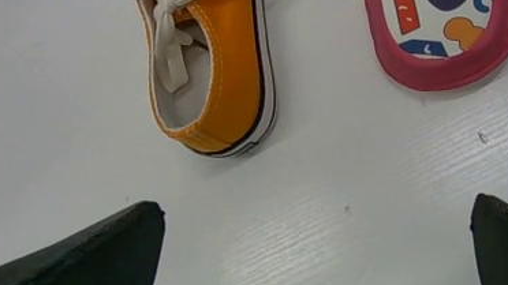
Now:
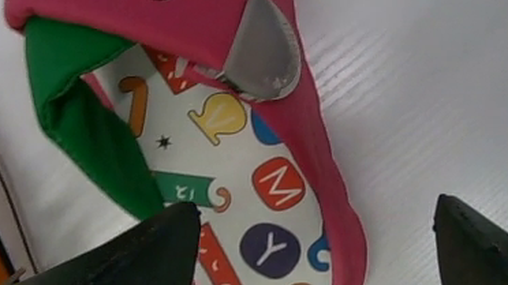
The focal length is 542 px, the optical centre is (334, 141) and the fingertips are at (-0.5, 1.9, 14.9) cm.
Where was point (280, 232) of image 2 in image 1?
out of view
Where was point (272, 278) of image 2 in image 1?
[441, 10]
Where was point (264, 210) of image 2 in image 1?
out of view
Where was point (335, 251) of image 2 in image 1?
[496, 0]
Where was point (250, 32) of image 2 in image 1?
out of view
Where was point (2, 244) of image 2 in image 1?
out of view
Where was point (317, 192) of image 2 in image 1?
out of view
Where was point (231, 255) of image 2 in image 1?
out of view
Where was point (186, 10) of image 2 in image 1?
out of view
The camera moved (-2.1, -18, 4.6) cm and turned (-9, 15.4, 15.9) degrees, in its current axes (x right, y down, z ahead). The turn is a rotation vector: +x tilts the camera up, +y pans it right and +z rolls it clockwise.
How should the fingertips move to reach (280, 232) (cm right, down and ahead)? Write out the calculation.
Same point in image 1: out of view, so can't triangulate
Depth by eye: about 23.6 cm
Right of the camera = (x - centre x) * depth / focal length = (280 - 334) * 23.6 / 542 = -2.4 cm
Down from the camera = (y - centre y) * depth / focal length = (232 - 141) * 23.6 / 542 = 4.0 cm
From the fingertips = (right, down, depth) - fingertips = (-2.4, 4.0, 23.6) - (-0.5, 1.9, 14.9) = (-1.9, 2.1, 8.7) cm
If I closed now, would that point be between the fingertips? no
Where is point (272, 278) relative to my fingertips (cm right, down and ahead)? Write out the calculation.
Same point in image 1: (441, 10)
Lens distortion: small
Without the rotation = (441, 10) rotated by (9, -15.4, -15.9) degrees = (243, -88)
Shift in y = -88 - 278 = -366 px
Pixels from centre = -88 - 141 = -229 px
Depth = (focal length * move down - pixels from centre * move ahead) / shift = (542 * (-18) - (-229) * 4.6) / (-366) = (-9756 - (-1053.4)) / (-366) = -8702.6 / (-366) = 23.8 cm
Right of the camera = (x - centre x) * depth / focal length = (272 - 334) * 23.8 / 542 = -2.7 cm
Down from the camera = (y - centre y) * depth / focal length = (278 - 141) * 23.8 / 542 = 6.0 cm
From the fingertips = (right, down, depth) - fingertips = (-2.7, 6.0, 23.8) - (-0.5, 1.9, 14.9) = (-2.2, 4.1, 8.9) cm
If I closed now, would that point be between the fingertips? no
